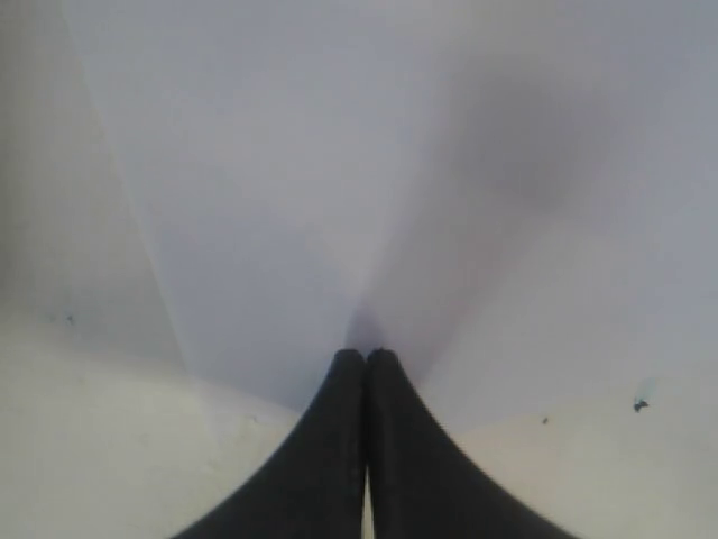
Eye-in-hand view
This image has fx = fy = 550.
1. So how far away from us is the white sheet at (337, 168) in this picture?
117 millimetres
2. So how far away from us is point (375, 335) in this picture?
123 millimetres
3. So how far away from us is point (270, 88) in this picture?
113 millimetres
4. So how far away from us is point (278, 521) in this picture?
61 millimetres
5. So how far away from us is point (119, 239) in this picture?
115 millimetres
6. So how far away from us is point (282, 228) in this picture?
118 millimetres
